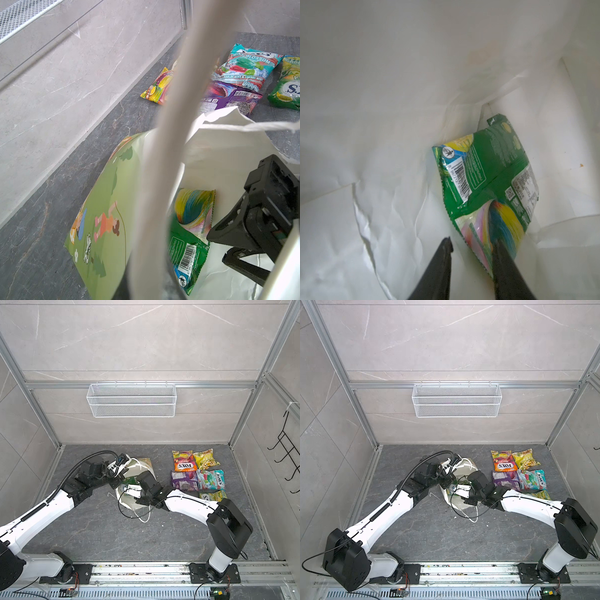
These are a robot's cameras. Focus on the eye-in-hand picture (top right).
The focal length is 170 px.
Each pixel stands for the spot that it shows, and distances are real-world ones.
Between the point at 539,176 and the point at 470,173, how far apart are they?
139mm

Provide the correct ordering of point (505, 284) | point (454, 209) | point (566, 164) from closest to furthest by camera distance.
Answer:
point (505, 284) → point (454, 209) → point (566, 164)

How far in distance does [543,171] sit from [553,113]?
0.256ft

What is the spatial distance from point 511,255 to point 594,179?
148 millimetres

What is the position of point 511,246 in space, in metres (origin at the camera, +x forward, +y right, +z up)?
(0.155, 0.060, -0.087)

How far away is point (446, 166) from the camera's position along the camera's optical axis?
0.136 metres

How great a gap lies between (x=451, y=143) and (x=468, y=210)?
0.055 meters

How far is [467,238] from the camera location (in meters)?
0.129

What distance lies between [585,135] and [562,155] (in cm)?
3.6

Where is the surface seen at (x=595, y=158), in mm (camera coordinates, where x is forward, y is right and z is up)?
(189, 185, -10)

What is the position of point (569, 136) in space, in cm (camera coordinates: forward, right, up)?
(20.2, 16.0, 1.7)

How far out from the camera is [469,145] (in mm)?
153

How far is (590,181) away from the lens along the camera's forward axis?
19.7 centimetres

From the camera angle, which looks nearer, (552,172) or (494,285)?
(494,285)

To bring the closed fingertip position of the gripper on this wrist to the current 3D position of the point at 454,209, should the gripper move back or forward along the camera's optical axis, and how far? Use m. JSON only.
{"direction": "forward", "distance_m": 0.036}

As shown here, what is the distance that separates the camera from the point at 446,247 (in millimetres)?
85

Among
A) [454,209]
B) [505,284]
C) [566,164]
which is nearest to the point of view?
[505,284]

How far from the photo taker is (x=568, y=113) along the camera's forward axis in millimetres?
197

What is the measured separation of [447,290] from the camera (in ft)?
0.249

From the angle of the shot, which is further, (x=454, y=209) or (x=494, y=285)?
(x=454, y=209)

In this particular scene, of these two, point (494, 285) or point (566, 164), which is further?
point (566, 164)

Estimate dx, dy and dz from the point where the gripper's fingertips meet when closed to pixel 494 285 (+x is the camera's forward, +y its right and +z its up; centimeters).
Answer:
(-1.3, 0.8, -1.3)

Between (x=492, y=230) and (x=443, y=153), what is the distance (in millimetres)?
77

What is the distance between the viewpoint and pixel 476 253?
0.414 feet

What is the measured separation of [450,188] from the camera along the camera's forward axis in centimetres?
13.0

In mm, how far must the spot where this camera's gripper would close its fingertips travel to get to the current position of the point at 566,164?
190
